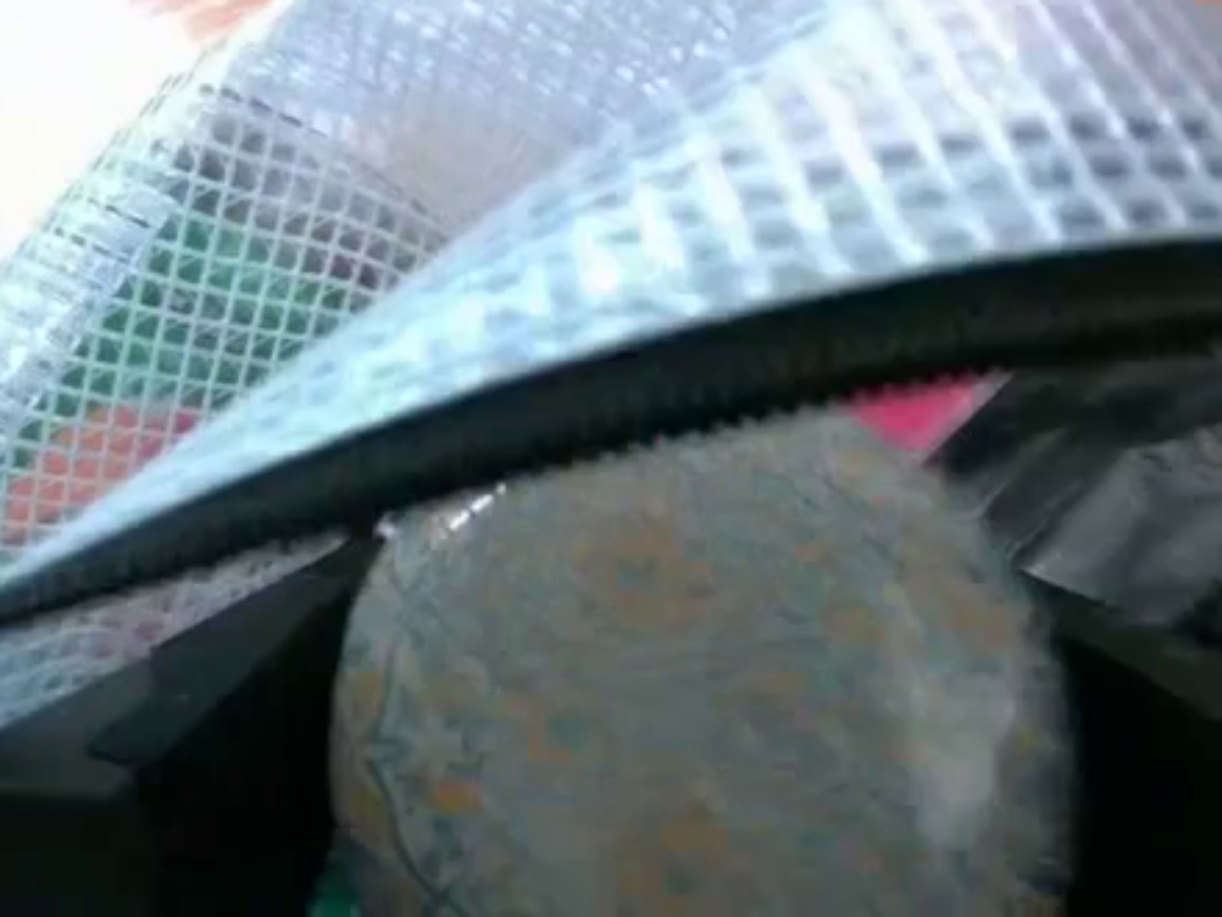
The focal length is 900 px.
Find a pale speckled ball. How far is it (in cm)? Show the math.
Position in the image: (698, 709)
Opposite edges: (342, 665), (1053, 665)
Size in pixels = 1053 − 342 = 711 px
Physical size ≈ 6.3 cm
Distance from the camera = focal length × physical size ÷ size in pixels = 900 × 6.3 ÷ 711 = 8.0 cm
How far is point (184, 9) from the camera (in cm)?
20.7
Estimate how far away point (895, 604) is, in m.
0.076
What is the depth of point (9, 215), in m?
0.196
